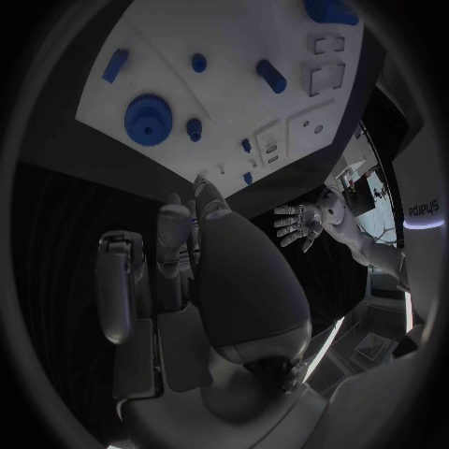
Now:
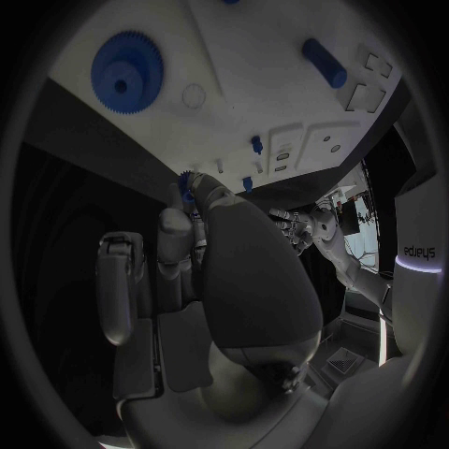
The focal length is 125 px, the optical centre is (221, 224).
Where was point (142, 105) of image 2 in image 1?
[162, 139]
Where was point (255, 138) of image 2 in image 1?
[244, 141]
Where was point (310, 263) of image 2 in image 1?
[328, 251]
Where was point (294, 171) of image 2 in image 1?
[286, 159]
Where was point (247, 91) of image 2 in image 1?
[228, 112]
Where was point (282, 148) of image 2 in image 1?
[269, 142]
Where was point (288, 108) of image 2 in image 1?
[263, 112]
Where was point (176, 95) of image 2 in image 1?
[182, 127]
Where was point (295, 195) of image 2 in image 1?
[298, 182]
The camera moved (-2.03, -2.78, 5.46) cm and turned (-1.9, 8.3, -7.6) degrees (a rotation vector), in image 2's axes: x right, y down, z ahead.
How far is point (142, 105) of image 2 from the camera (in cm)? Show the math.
Match in image 1: (162, 139)
Lens distortion: too large to triangulate
Estimated depth: about 7.6 cm
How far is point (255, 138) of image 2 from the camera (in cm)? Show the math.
Match in image 1: (244, 141)
Lens distortion: too large to triangulate
Estimated depth: about 16.0 cm
